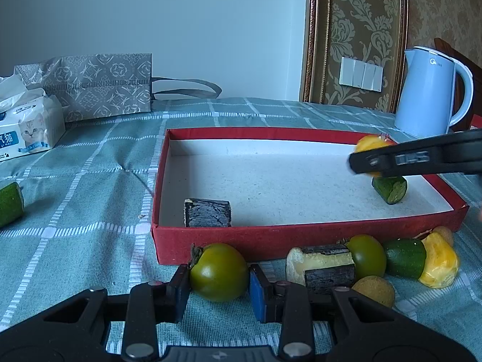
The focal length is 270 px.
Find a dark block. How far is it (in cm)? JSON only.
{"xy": [208, 212], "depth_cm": 17.2}
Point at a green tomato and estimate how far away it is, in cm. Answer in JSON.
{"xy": [218, 272], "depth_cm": 13.4}
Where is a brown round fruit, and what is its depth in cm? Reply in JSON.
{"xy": [374, 290], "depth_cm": 13.3}
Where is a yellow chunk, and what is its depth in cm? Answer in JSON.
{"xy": [441, 266], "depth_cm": 14.8}
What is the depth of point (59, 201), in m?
0.240
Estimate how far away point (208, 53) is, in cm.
67.8
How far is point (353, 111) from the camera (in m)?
0.623
